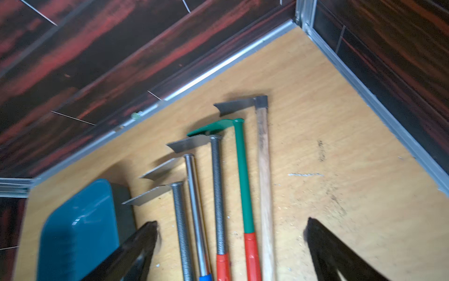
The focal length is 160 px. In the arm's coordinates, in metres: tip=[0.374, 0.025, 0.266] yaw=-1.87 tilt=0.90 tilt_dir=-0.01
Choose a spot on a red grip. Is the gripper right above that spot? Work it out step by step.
Red grip: at (253, 265)
Spot straight below the gripper: (269, 215)
Error right in the picture ≈ -0.035 m
Error up in the picture ≈ -0.079 m
Picture right, in the arm's axes = (cos(yaw), sin(yaw)) = (cos(-1.87), sin(-1.87)) = (-0.295, -0.956)
Picture up, in the arm's axes = (-sin(yaw), cos(yaw)) = (0.956, -0.295)
Move = error right × picture right + error up × picture up = -0.035 × (-0.295, -0.956) + (-0.079) × (0.956, -0.295) = (-0.065, 0.057) m
Target = tip + move = (0.374, 0.025) + (-0.065, 0.057) = (0.309, 0.082) m
Length of the move = √((-0.065)² + 0.057²) = 0.086 m
Lined up (within 0.02 m)? 0.086 ≥ 0.02, so no
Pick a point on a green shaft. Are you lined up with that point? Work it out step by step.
Green shaft: at (247, 208)
Spot straight below the gripper: (269, 215)
Error right in the picture ≈ -0.041 m
Error up in the picture ≈ 0.011 m
Picture right, in the arm's axes = (cos(yaw), sin(yaw)) = (cos(-1.87), sin(-1.87)) = (-0.295, -0.956)
Picture up, in the arm's axes = (-sin(yaw), cos(yaw)) = (0.956, -0.295)
Move = error right × picture right + error up × picture up = -0.041 × (-0.295, -0.956) + 0.011 × (0.956, -0.295) = (0.023, 0.036) m
Target = tip + move = (0.374, 0.025) + (0.023, 0.036) = (0.397, 0.061) m
Length of the move = √(0.023² + 0.036²) = 0.043 m
Lined up (within 0.02 m)? 0.043 ≥ 0.02, so no
